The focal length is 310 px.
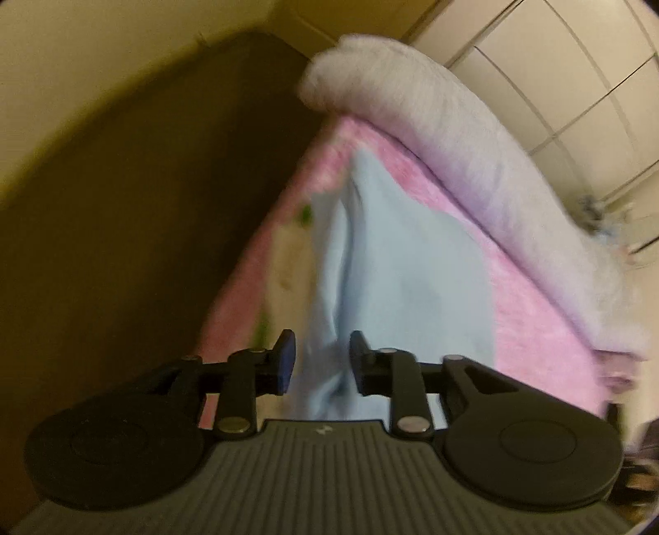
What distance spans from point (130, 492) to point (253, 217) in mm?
1003

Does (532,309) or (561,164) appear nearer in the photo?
(532,309)

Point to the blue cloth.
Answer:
[396,280]

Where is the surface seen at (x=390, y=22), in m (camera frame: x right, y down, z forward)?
(0.352, -1.283, 1.218)

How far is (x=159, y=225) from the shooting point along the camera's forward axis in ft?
2.722

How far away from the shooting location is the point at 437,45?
4.399 feet

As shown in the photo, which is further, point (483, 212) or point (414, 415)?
point (483, 212)

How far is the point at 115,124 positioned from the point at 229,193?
536 mm

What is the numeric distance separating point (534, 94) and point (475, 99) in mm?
1393

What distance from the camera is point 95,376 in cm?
60.0

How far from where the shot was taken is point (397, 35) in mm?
1263

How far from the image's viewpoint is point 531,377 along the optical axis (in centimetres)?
50.0

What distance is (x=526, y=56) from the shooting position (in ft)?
3.963

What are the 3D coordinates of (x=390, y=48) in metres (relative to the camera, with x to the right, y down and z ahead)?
(0.149, -0.485, 0.550)

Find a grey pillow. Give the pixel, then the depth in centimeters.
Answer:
(433,124), 52.0 centimeters

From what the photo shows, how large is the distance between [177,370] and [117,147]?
108.7cm

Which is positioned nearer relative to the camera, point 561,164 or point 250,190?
point 250,190

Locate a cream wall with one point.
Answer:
(82,54)

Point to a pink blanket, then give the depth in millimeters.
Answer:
[536,313], 620 millimeters

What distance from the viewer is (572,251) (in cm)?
72.1

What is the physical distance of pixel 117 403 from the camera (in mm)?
58
